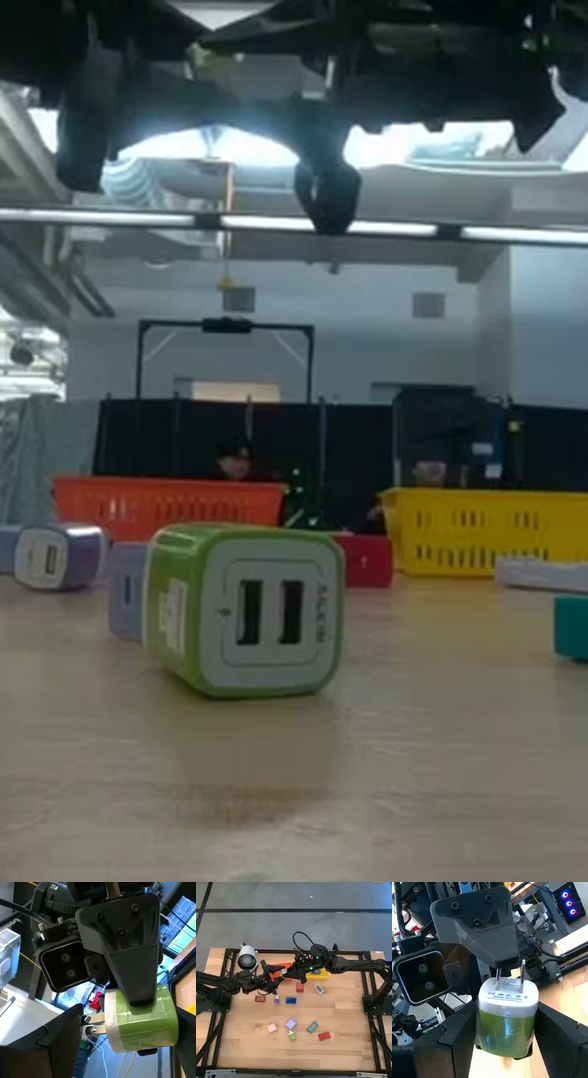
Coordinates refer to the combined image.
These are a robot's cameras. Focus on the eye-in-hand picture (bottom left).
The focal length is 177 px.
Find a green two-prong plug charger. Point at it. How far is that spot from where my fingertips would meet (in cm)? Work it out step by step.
Where the fingertips would meet: at (125, 1012), depth ~ 11.0 cm
Green two-prong plug charger: at (142, 1026), depth ~ 8.5 cm
Ahead = object depth - fingertip depth = 8.5 - 11.0 = -2.5 cm
Right of the fingertips ~ 0.6 cm
Down from the fingertips ~ 0.2 cm
Total distance = sqrt(ahead**2 + right**2 + down**2) = sqrt((-2.5)**2 + 0.6**2 + 0.2**2) = 2.6 cm
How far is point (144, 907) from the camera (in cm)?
12.2
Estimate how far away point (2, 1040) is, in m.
3.773
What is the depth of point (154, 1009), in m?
0.087
